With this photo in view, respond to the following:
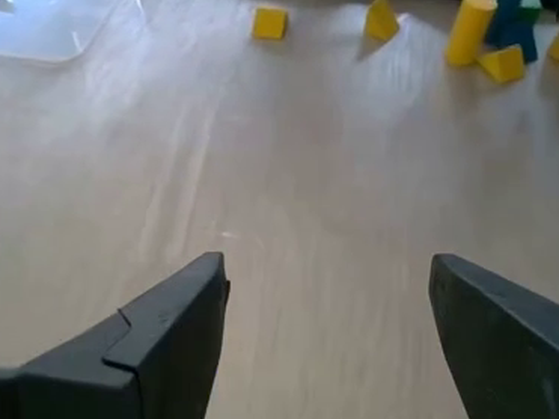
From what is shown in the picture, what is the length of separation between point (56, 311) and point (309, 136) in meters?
0.23

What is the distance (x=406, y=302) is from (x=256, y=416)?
0.12 meters

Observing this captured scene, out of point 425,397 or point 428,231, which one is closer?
point 425,397

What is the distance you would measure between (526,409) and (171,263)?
0.28 meters

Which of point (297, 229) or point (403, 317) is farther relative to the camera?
point (297, 229)

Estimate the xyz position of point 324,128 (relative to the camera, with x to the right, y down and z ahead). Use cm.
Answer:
(3.8, -6.8, 40.9)

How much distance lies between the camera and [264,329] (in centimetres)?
30.4

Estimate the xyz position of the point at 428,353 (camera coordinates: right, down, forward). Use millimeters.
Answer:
(91, 87, 301)

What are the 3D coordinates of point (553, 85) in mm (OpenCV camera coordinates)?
(258, -117, 457)

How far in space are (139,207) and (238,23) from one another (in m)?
0.24

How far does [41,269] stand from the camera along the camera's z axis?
1.053ft

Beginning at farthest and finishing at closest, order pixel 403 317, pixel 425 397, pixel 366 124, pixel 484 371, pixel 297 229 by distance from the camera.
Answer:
pixel 366 124 > pixel 297 229 > pixel 403 317 > pixel 425 397 > pixel 484 371

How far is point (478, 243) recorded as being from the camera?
1.146 ft

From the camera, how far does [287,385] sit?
28.5cm

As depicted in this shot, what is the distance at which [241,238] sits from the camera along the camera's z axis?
34.3 cm

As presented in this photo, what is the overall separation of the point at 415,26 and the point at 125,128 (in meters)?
0.31

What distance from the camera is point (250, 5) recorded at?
512 millimetres

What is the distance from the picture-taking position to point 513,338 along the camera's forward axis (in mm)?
75

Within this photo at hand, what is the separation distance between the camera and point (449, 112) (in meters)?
0.43

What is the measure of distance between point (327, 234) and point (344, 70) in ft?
0.61

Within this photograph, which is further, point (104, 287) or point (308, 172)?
point (308, 172)

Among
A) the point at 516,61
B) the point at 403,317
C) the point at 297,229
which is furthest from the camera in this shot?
the point at 516,61

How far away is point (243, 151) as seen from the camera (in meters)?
0.39
